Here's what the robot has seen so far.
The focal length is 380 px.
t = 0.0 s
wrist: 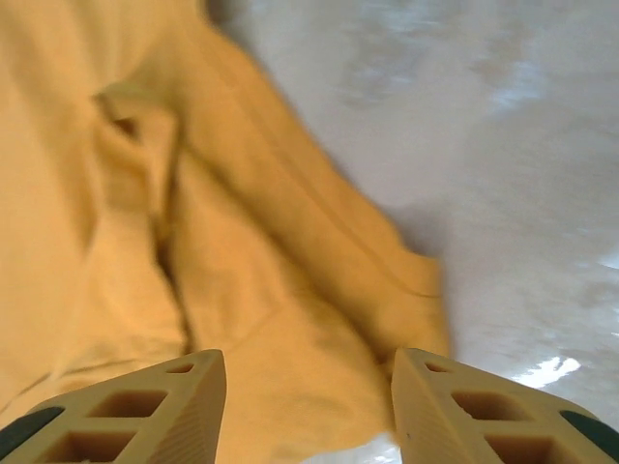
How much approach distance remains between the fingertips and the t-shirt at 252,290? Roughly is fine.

roughly 0.08 metres

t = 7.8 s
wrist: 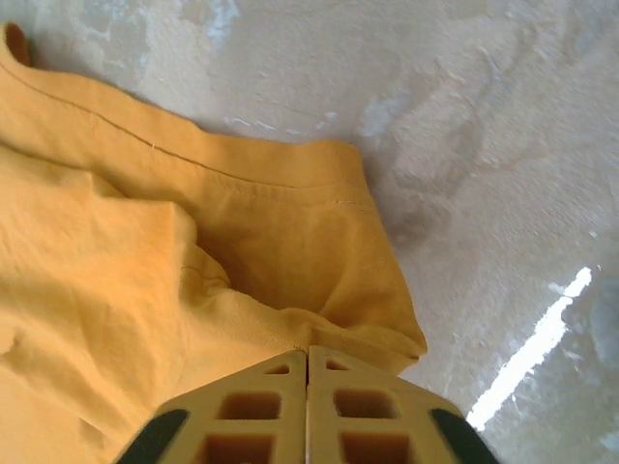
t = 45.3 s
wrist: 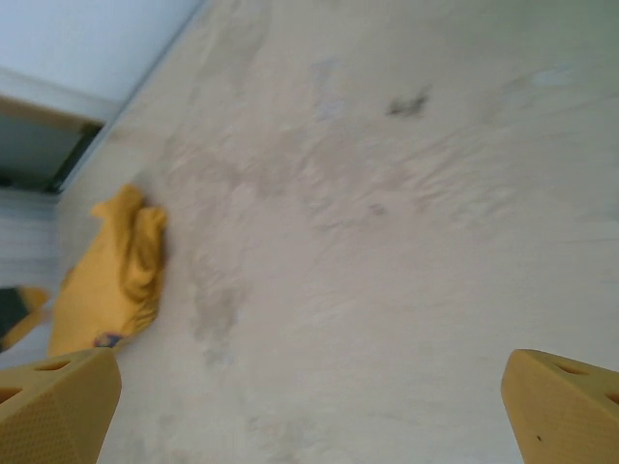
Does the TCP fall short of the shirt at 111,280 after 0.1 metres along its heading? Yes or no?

yes

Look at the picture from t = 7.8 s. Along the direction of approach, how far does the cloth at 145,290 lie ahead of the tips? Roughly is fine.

roughly 0.08 metres

